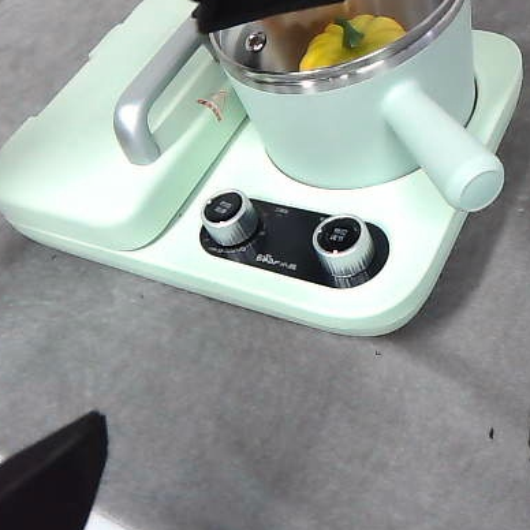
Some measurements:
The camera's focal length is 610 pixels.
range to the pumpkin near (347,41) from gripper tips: 32 cm
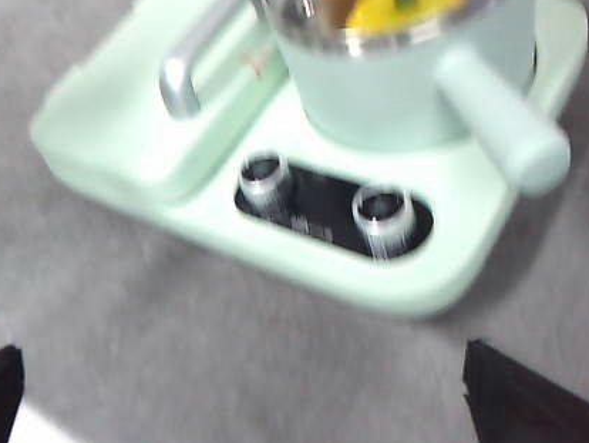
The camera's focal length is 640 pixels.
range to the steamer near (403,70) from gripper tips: 26 cm
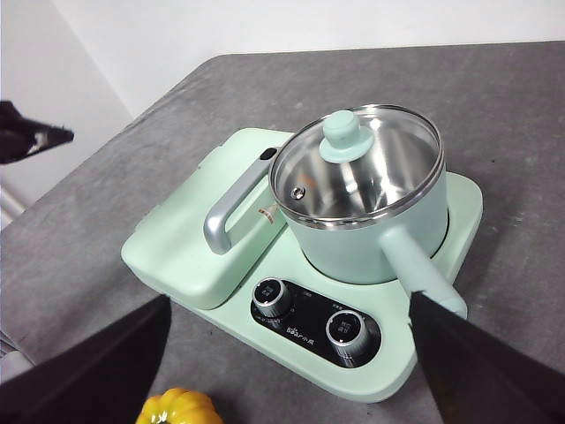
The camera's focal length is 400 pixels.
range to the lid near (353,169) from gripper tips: 24 cm
